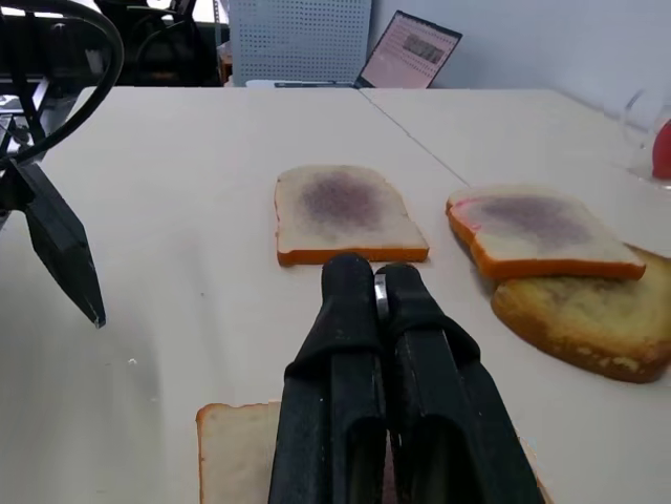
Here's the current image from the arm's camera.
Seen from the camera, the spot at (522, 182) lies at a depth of 43.2cm.
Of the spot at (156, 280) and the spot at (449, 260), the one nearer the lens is the spot at (156, 280).
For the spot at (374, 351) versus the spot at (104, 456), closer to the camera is the spot at (374, 351).
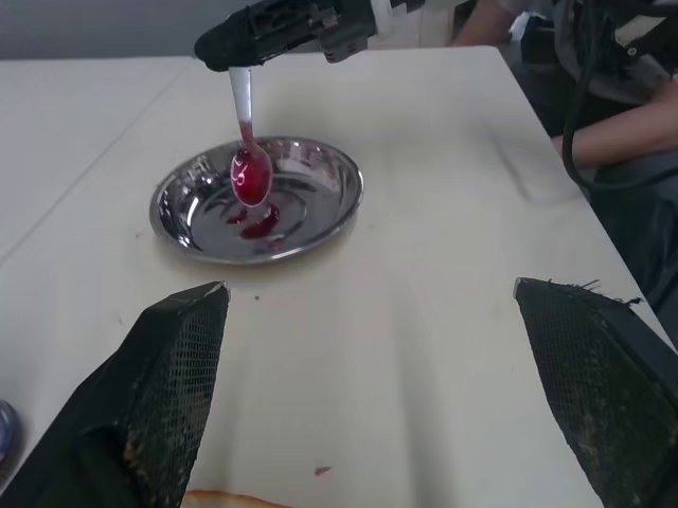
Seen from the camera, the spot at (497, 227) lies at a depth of 26.8cm.
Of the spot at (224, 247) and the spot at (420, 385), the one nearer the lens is the spot at (420, 385).
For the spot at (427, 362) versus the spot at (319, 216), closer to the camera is the spot at (427, 362).
